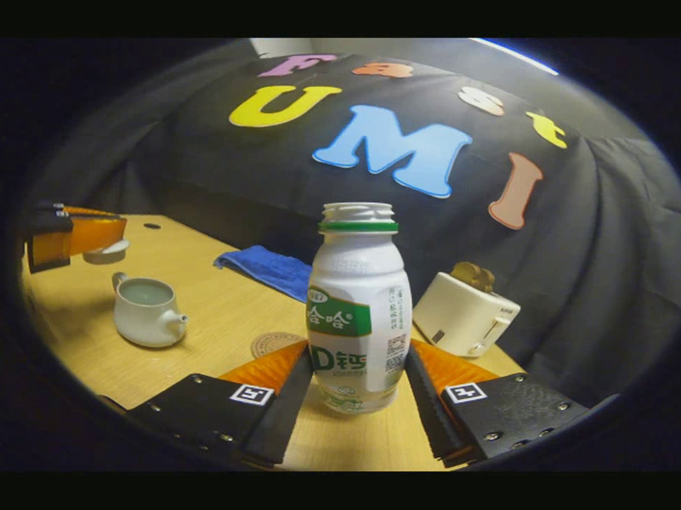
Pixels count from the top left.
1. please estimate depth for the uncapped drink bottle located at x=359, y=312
The range from the camera to the uncapped drink bottle located at x=359, y=312 is 10.1 cm.
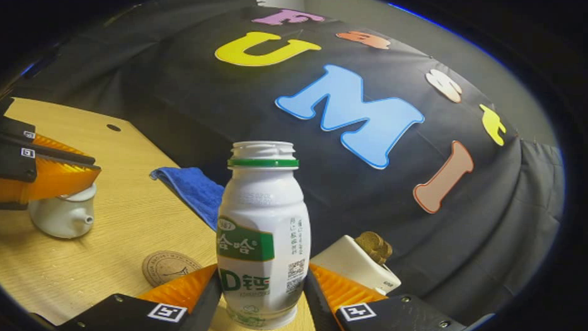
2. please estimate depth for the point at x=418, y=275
The range from the camera to the point at x=418, y=275 is 44.2 cm.
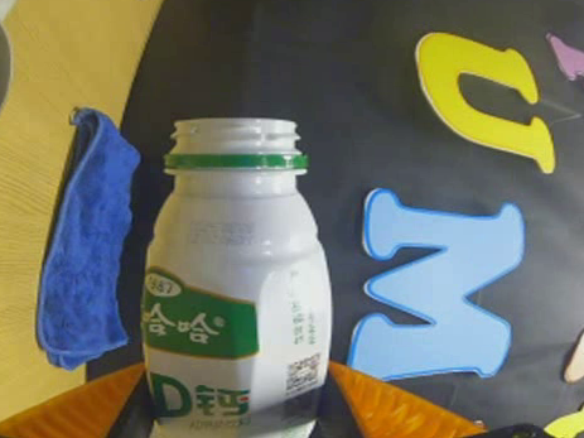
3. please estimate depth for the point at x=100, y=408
The range from the camera to the point at x=100, y=408 is 9.9 cm.
